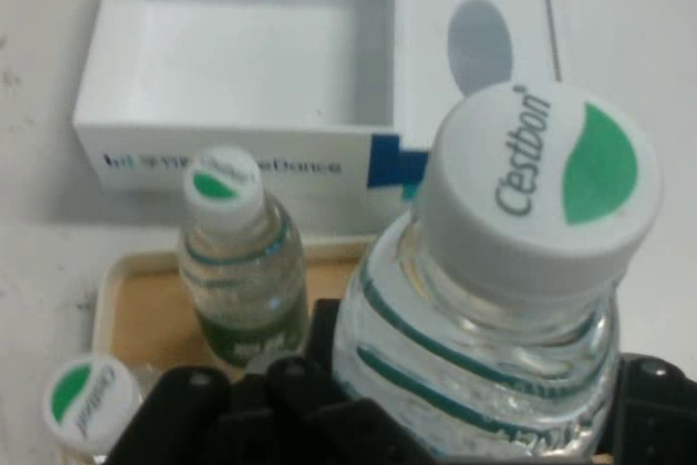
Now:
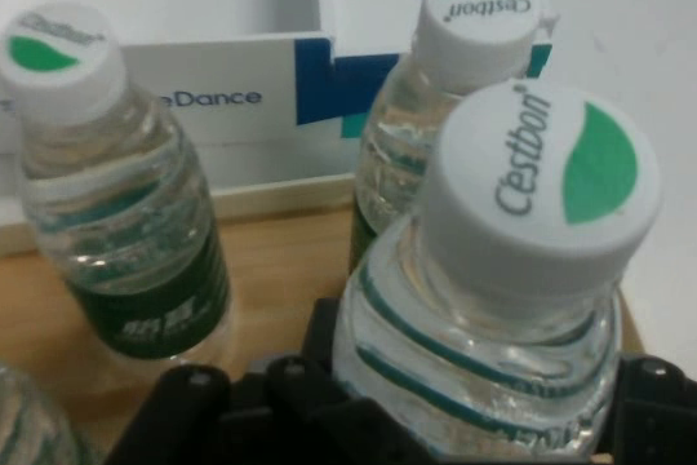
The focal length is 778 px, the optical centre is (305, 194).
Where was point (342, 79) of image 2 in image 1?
[406, 162]
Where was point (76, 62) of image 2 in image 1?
[236, 195]
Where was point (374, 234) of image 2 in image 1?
hidden
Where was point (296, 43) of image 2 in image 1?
[373, 136]
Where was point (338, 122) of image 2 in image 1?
[400, 188]
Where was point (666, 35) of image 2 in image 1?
[681, 134]
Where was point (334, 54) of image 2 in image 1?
[402, 147]
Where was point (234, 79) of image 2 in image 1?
[321, 156]
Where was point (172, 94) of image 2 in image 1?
[271, 161]
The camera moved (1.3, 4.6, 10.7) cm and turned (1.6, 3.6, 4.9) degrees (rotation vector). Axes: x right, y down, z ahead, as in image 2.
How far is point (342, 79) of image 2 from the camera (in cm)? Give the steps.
Same point in image 1: (406, 162)
Lens distortion: small
Corrected for the turn = (406, 162) rotated by (-1.6, -3.6, -4.9) degrees = (354, 177)
Shift in y = 177 − 79 = 98 px
Pixels from centre = 177 − 194 = -17 px
Depth = (focal length × move down − pixels from centre × move ahead) ÷ shift = (778 × 4.6 − (-17) × 10.7) ÷ 98 = (3578.8 − (-181.9)) ÷ 98 = 3760.7 ÷ 98 = 38.4 cm
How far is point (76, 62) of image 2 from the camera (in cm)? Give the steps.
Same point in image 1: (236, 195)
Lens distortion: small
Corrected for the turn = (236, 195) rotated by (-1.6, -3.6, -4.9) degrees = (188, 225)
Shift in y = 225 − 62 = 163 px
Pixels from centre = 225 − 194 = 31 px
Depth = (focal length × move down − pixels from centre × move ahead) ÷ shift = (778 × 4.6 − 31 × 10.7) ÷ 163 = (3578.8 − 331.7) ÷ 163 = 3247.1 ÷ 163 = 19.9 cm
